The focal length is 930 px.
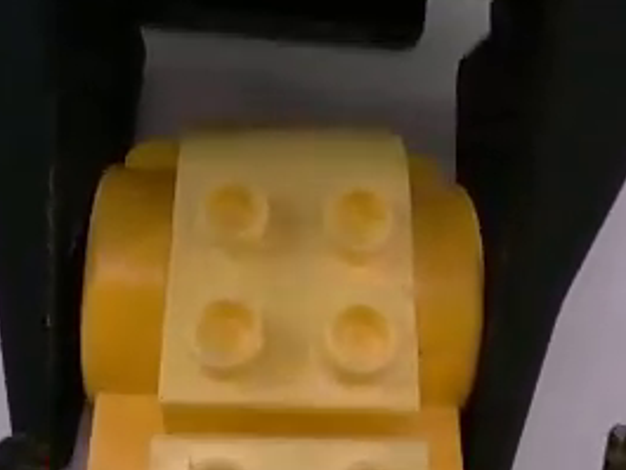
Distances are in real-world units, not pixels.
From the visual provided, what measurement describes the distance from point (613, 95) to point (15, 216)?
7.6cm

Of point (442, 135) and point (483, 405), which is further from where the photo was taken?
point (442, 135)

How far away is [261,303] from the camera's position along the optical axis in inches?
4.58

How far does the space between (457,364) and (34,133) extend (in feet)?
0.200

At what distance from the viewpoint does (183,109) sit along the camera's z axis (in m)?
0.176

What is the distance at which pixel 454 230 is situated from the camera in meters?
0.124

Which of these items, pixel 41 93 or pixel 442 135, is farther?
pixel 442 135

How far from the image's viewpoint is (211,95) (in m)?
0.178

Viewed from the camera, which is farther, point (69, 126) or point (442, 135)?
point (442, 135)

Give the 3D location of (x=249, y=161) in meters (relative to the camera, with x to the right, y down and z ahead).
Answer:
(-0.008, -0.010, 0.124)

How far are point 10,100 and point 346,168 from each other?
4.4 cm

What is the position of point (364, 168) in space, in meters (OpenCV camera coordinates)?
(0.007, -0.009, 0.124)

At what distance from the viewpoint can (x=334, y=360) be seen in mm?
113

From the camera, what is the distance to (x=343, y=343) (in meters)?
0.115

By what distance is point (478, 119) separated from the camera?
140mm

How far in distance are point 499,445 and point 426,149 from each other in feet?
0.214

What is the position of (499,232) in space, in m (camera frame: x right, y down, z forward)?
(0.024, 0.000, 0.121)

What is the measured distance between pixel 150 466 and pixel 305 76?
9.5 cm

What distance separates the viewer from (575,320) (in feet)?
0.540

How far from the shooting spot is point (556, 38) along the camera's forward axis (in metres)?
0.108

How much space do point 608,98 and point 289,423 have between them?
0.055 meters
